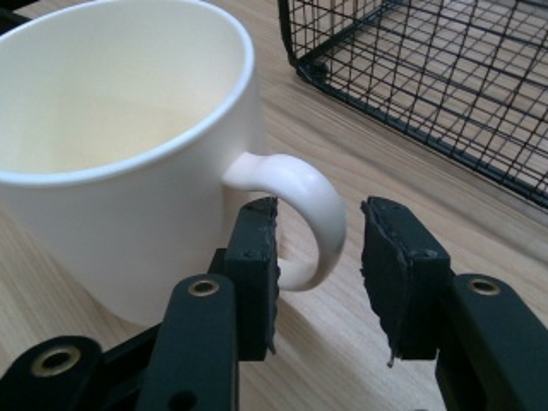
Question: Say whether the mug @ (98, 154) sits closer to the lens than the spot at (237, 204) does.
[A] Yes [B] No
Answer: B

Question: What's the additional depth of the spot at (446, 31) compared with the spot at (396, 173)?
[A] 6.8 cm [B] 13.6 cm
Answer: A

Question: When you look at this photo, can you tell me which of the two, the spot at (136, 230) or the spot at (415, 115), is positioned farther away from the camera that took it?
[A] the spot at (415, 115) [B] the spot at (136, 230)
Answer: A

